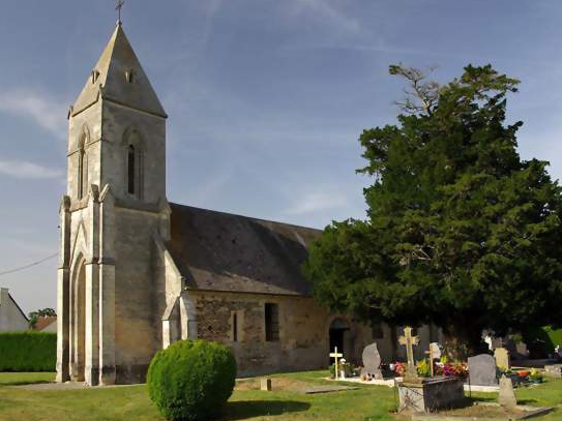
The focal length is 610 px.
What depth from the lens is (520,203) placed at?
23.0m

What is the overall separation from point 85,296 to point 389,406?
1612 cm

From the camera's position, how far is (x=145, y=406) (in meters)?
16.5

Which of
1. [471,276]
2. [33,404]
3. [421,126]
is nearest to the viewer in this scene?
[33,404]

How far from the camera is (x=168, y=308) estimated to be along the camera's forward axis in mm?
25277

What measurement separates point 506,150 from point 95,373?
1850cm

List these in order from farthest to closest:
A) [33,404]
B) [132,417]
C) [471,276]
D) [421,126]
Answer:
[421,126] > [471,276] > [33,404] > [132,417]

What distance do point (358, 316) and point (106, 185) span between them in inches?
479

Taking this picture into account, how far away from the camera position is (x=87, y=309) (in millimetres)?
24708

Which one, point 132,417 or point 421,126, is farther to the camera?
point 421,126

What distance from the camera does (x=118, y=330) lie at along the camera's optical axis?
25.1m

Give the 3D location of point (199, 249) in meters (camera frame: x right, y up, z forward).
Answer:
(-3.84, -1.85, 28.46)

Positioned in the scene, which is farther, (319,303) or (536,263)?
(319,303)

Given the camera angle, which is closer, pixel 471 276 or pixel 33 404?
pixel 33 404

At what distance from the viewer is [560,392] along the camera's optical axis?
17839mm

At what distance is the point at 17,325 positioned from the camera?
204 feet

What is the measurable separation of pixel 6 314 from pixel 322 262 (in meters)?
47.4

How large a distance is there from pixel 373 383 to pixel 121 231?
12263 mm

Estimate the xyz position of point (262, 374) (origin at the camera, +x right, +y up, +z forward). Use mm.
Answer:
(-853, -7544, 27781)

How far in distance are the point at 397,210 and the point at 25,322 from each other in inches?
1995

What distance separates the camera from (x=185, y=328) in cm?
2462

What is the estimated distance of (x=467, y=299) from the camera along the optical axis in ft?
72.0

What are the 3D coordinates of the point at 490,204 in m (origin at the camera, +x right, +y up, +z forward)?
(7.94, 0.23, 22.91)
